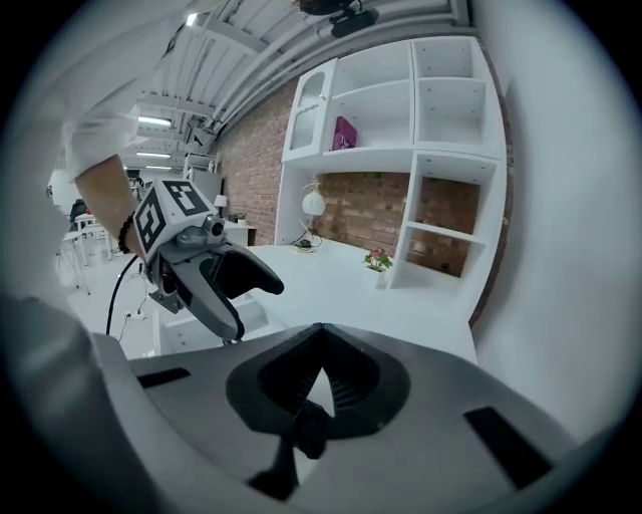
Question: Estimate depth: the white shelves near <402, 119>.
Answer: about 23.3in

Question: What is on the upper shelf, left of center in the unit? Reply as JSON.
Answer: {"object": "dark magenta box-like item"}

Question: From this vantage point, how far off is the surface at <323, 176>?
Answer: about 41.0in

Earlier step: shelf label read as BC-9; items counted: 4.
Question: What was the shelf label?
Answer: It was BC-9.

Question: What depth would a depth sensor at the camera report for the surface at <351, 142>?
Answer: about 29.2in

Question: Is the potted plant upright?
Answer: Yes, the potted plant is standing upright.

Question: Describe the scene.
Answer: A fisheye view shows a white desk with a tall white shelving unit against a brick wall. A small potted plant and a round white lamp sit on the desk. On the left, a person's arm is by a grey gripper with black-and-white square markers.

